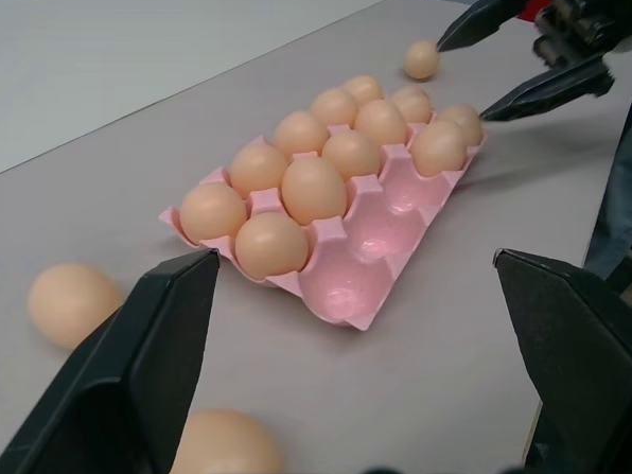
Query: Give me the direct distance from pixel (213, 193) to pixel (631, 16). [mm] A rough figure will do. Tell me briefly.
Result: It comes to 267 mm.
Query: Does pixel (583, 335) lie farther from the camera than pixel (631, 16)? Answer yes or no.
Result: No.
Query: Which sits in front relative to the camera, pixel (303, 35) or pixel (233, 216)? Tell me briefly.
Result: Should be pixel (233, 216).
